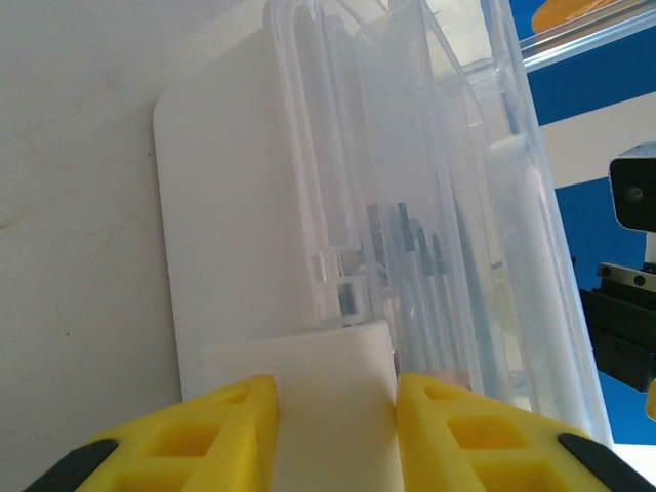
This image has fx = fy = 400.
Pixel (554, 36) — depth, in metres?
0.649 m
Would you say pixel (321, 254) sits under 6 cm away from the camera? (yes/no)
No
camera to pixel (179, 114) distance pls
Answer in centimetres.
14.6 cm
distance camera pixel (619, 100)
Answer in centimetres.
63.3 cm
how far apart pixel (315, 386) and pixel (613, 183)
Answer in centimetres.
21.0 cm
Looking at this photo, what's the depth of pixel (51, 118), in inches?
4.9 in
